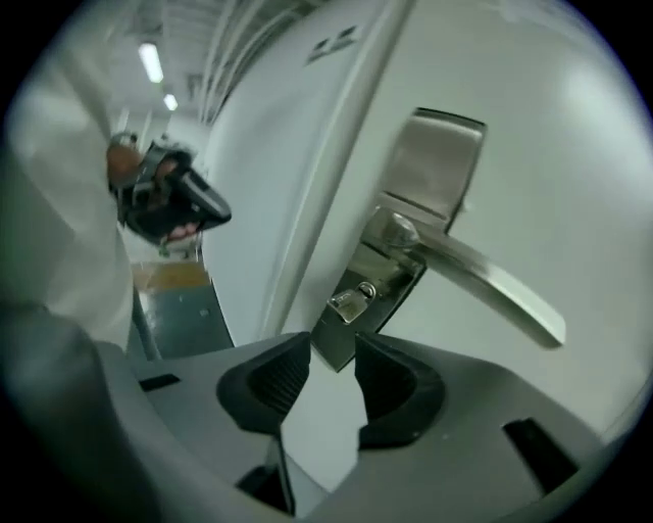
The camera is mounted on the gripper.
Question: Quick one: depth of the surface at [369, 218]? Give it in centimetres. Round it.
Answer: 18cm

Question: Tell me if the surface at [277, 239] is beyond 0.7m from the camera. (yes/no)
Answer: no

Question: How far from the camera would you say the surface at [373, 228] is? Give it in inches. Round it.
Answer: 7in

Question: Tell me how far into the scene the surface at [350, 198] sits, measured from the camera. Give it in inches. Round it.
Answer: 8in

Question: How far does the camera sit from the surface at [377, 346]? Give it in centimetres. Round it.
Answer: 8cm

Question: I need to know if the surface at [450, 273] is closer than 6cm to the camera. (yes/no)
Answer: no

